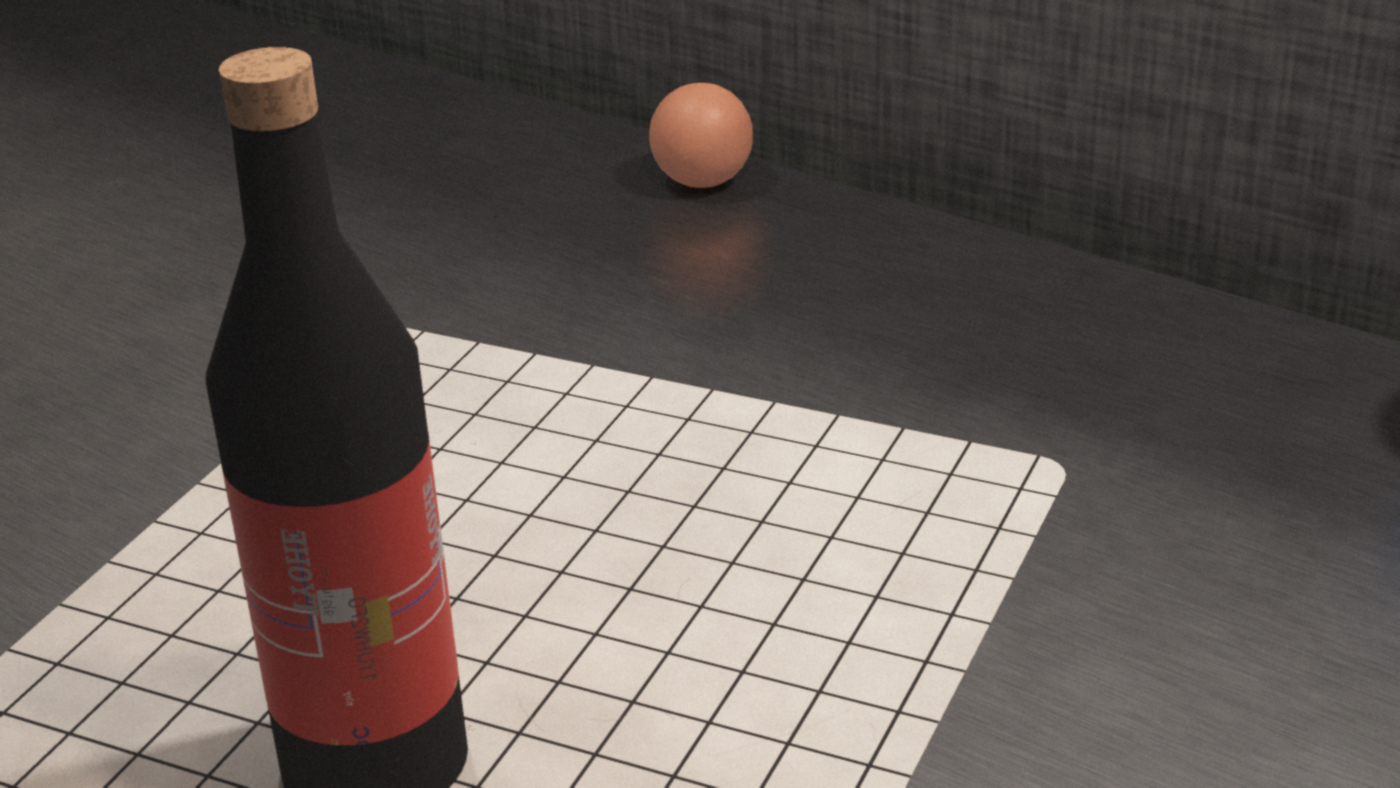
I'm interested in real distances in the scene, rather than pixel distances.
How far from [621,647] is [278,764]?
155mm

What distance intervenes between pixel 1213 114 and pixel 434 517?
1.924 ft

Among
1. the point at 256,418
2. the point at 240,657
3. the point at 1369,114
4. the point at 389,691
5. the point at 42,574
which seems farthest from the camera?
the point at 1369,114

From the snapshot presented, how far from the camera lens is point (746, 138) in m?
1.245

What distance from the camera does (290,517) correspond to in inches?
28.40

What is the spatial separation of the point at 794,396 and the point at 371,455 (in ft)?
1.239

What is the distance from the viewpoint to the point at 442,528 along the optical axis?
965 mm

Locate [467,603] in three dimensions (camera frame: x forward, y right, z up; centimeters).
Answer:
(91.5, -10.4, -9.4)

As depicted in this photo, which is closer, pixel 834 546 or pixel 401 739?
pixel 401 739

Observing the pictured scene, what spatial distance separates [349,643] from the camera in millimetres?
751

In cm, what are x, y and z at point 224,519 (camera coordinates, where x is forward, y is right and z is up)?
(97.9, -22.8, -6.0)

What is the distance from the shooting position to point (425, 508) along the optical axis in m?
0.750

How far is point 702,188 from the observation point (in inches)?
49.99

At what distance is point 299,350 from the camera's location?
69.6 cm

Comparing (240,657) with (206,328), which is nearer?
(240,657)

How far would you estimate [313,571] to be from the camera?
0.733 meters

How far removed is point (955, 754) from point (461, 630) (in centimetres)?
22.6
